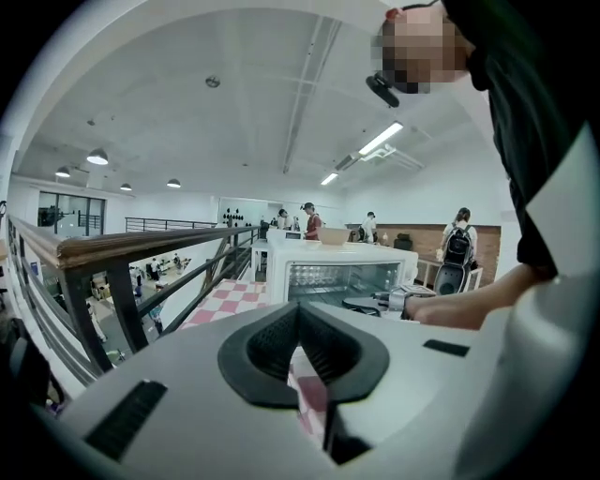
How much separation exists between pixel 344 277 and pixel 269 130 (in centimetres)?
403.4

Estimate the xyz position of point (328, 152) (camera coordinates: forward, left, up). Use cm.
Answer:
(394.2, -94.8, 257.7)

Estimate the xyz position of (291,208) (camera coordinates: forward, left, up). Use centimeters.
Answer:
(577.8, 28.0, 112.7)

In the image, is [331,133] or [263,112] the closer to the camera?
[263,112]

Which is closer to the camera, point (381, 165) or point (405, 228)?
point (405, 228)

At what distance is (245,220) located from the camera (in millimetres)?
5602

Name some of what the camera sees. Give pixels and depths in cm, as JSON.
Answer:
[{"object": "oven", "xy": [337, 272], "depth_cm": 58.8}]

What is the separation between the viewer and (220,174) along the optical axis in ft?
16.52

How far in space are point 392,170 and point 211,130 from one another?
523.1 centimetres

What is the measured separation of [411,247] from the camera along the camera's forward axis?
2984mm

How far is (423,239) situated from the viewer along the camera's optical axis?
2.68 m

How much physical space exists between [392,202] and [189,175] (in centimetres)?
735.9

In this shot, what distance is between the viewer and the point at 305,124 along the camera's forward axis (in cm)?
263.2

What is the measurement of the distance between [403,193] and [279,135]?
3694 millimetres

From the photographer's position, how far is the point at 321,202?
5.90m

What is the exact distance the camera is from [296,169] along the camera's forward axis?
214.12 inches

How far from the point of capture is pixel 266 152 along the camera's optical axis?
14.151 ft
